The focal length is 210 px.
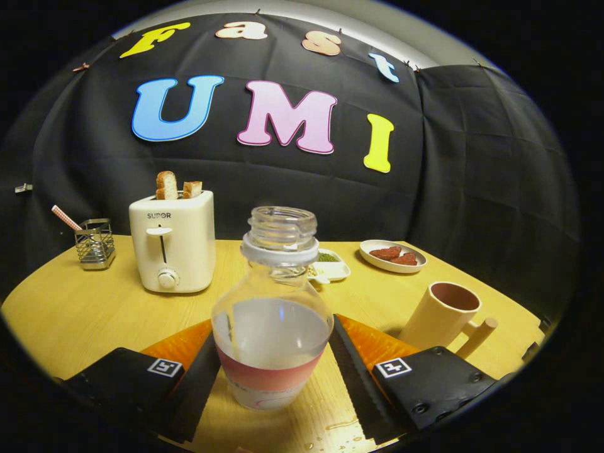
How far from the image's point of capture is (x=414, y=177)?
0.930m

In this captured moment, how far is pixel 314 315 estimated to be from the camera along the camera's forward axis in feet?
0.310

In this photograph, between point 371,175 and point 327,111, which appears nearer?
point 327,111

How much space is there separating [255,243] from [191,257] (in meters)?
0.221

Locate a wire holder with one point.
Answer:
(94,243)

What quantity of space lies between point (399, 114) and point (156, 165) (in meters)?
1.074

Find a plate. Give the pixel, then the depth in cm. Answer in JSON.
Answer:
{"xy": [392, 255], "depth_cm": 52.6}

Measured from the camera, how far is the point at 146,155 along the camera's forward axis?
17.97 inches

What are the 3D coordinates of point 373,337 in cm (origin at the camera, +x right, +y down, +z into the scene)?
(4.5, 7.6, 10.2)

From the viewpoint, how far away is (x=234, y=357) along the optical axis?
79 millimetres

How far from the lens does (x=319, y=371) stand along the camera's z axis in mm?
162

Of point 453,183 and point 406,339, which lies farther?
point 453,183

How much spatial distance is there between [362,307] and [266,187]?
493mm

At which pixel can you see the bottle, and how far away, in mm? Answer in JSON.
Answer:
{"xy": [272, 314], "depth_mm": 85}

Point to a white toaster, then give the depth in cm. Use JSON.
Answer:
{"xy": [172, 242], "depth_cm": 23.6}

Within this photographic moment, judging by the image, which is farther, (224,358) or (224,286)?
(224,286)

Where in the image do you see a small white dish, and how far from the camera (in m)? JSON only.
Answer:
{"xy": [331, 269], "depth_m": 0.411}

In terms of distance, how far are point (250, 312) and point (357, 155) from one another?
796 millimetres

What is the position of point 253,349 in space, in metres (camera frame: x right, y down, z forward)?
(-0.021, 0.065, 0.077)

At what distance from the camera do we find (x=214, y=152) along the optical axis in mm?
546

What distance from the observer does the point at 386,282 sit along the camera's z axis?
0.399m

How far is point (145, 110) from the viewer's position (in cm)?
40.6

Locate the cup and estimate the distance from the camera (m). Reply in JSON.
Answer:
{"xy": [443, 314], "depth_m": 0.154}
